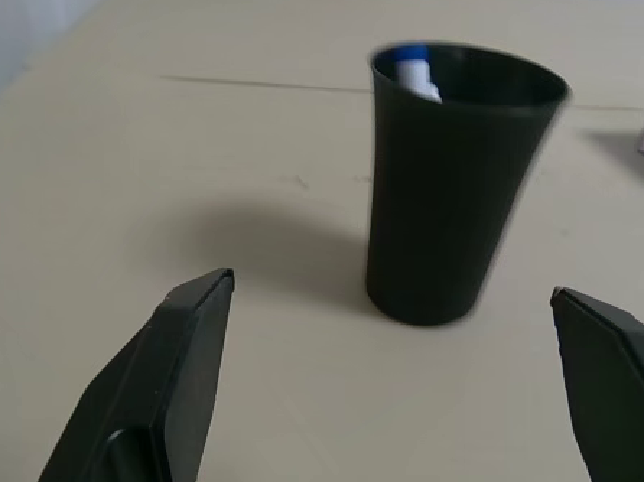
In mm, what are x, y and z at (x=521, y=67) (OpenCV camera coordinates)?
(88, -76, 248)

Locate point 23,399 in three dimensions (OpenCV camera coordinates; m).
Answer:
(-0.128, 0.068, 0.246)

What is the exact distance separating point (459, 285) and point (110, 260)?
194 millimetres

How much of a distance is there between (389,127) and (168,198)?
19.7 centimetres

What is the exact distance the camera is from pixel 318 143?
0.457 meters

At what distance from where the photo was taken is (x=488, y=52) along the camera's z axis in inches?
9.98

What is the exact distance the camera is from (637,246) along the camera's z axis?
0.361 m

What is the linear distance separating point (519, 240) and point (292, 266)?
14.8 centimetres

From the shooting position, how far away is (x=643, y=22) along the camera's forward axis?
2.839 ft

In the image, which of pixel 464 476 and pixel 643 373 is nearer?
pixel 643 373

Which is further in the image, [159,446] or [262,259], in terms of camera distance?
[262,259]

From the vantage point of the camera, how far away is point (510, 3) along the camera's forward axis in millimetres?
890

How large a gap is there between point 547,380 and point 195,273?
0.634 feet

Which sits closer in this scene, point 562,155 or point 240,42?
point 562,155

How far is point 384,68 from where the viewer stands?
0.247m

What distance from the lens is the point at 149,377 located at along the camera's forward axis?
0.281 ft

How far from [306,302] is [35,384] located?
13.3 cm

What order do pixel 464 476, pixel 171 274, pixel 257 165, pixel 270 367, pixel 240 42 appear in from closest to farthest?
pixel 464 476 → pixel 270 367 → pixel 171 274 → pixel 257 165 → pixel 240 42

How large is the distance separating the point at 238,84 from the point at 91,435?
50.5 cm

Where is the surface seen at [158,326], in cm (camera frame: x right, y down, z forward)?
(-2.8, 1.5, 9.7)

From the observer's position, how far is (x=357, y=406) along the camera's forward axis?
25.1cm

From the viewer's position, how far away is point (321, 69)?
0.593 m

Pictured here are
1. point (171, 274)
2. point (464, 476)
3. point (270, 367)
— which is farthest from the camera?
point (171, 274)
